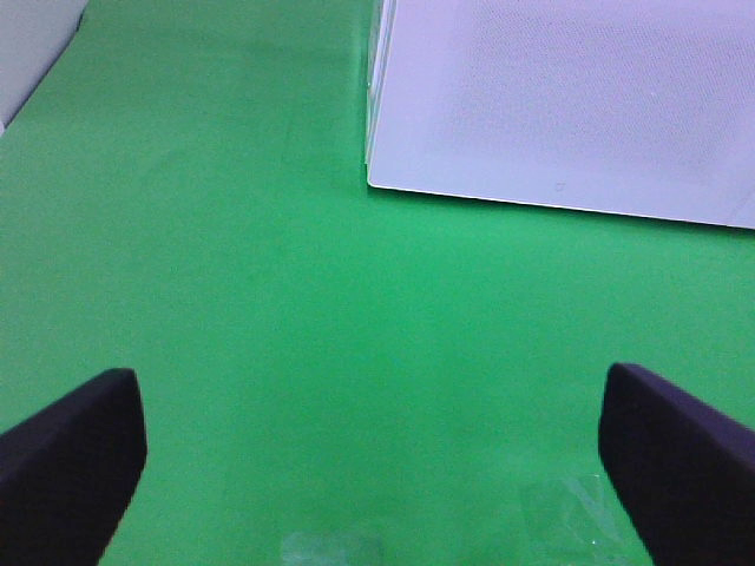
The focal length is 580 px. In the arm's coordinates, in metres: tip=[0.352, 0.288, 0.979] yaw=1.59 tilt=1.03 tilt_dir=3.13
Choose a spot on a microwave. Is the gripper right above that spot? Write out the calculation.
Microwave: at (566, 106)
Spot straight below the gripper: (347, 560)
Gap right in the image ≈ 0.112 m
Gap up in the image ≈ 0.214 m
Image right, in the arm's axes = (cos(yaw), sin(yaw)) = (cos(1.59), sin(1.59)) = (-0.019, 1.000)
Image up, in the arm's axes = (-sin(yaw), cos(yaw)) = (-1.000, -0.019)
Move = gap right · image right + gap up · image up = 0.112 · (-0.019, 1.000) + 0.214 · (-1.000, -0.019) = (-0.216, 0.108) m
Target = tip + move = (0.352, 0.288) + (-0.216, 0.108) = (0.136, 0.396) m
Distance to move = √((-0.216)² + 0.108²) = 0.241 m
Lined up (within 0.02 m)? 0.241 ≥ 0.02, so no
